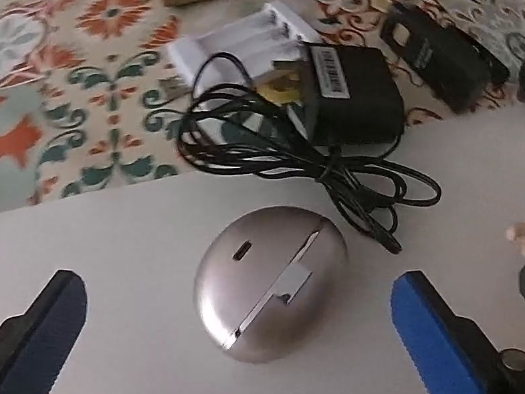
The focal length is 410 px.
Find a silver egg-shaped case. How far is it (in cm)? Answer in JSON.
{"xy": [271, 285], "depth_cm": 13.5}
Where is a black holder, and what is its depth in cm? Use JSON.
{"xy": [440, 54], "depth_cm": 19.6}
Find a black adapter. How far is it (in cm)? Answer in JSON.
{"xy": [353, 96], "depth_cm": 17.2}
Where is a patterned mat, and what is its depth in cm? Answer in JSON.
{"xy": [2, 83], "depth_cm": 24.0}
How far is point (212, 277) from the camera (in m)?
0.142
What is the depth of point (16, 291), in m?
0.166
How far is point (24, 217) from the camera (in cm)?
18.7
